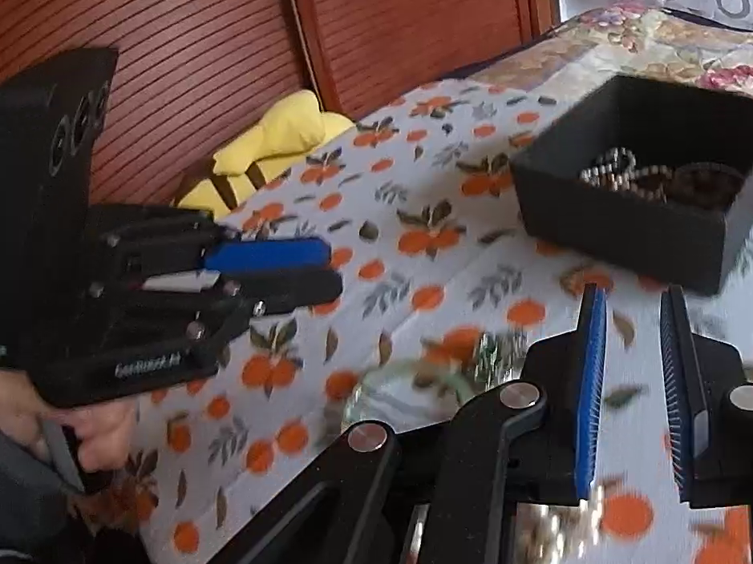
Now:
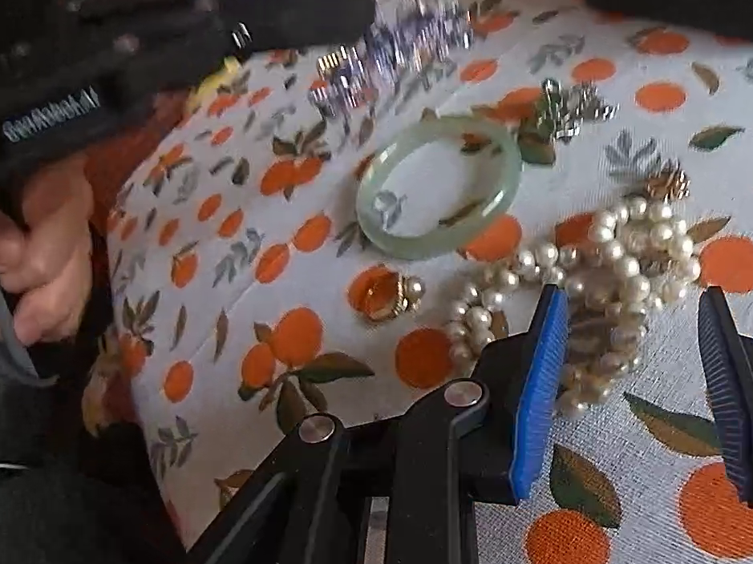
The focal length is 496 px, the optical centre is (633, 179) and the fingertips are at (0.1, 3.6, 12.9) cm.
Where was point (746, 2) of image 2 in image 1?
[664, 256]
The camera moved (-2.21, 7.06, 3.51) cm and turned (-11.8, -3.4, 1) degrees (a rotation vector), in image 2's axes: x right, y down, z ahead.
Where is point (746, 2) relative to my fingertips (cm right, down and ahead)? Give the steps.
Same point in image 1: (664, 256)
Lens distortion: too large to triangulate
Estimated depth ≈ 22.0 cm
Right of the camera ≈ 5.4 cm
Down from the camera ≈ -8.4 cm
Offset = (right, down, depth) − fingertips = (5.4, -8.4, 22.0) − (0.1, 3.6, 12.9) = (5.3, -12.0, 9.1) cm
Between the fingers? no
